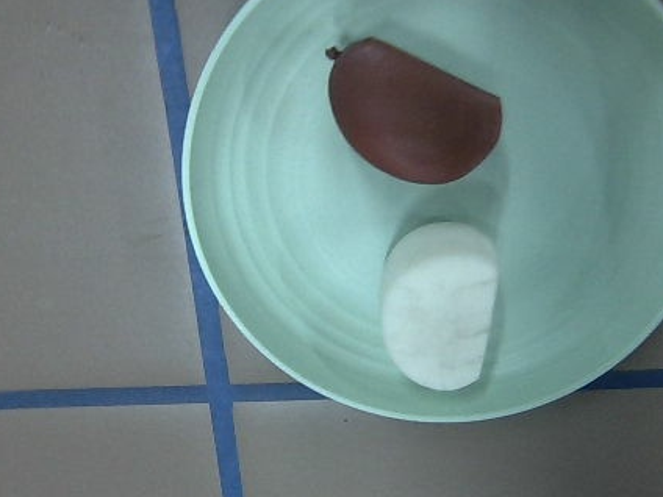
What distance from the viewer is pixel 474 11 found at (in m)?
0.27

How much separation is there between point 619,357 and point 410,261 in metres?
0.10

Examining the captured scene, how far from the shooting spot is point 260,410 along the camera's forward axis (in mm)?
338

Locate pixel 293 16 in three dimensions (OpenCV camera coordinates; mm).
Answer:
(-13, -82, 261)

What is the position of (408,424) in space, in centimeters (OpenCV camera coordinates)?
(3.6, 8.2, 33.6)

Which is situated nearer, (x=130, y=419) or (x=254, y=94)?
(x=254, y=94)

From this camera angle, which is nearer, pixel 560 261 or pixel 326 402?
pixel 560 261

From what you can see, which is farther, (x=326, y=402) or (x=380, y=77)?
(x=326, y=402)

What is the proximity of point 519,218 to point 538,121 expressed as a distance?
4.0cm

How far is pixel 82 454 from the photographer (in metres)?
0.35

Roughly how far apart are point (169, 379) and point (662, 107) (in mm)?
237

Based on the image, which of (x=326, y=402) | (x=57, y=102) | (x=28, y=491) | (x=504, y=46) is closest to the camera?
(x=504, y=46)

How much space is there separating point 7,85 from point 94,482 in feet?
0.62

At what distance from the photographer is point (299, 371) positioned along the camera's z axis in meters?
0.30

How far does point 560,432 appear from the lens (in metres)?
0.33

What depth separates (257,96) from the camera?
0.28 m

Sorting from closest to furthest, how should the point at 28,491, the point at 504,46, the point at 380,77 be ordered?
1. the point at 380,77
2. the point at 504,46
3. the point at 28,491

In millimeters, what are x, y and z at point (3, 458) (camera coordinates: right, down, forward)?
(-155, 100, 356)

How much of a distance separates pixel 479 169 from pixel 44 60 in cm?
17.2

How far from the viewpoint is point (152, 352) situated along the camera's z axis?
0.33 metres

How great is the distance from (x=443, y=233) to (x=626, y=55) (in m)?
0.09

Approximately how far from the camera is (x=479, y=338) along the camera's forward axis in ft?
0.90

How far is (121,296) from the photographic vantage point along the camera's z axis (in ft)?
1.05
